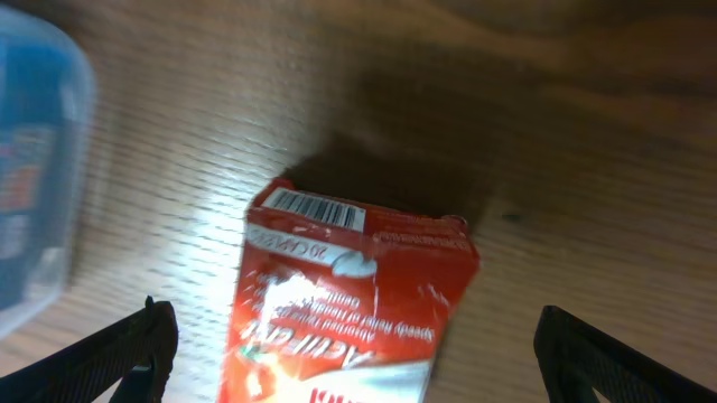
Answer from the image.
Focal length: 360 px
how far do my fingers have to go to hit the red packet, each way
A rough figure will do. Answer: right: 1 mm, up: 10 mm, forward: 14 mm
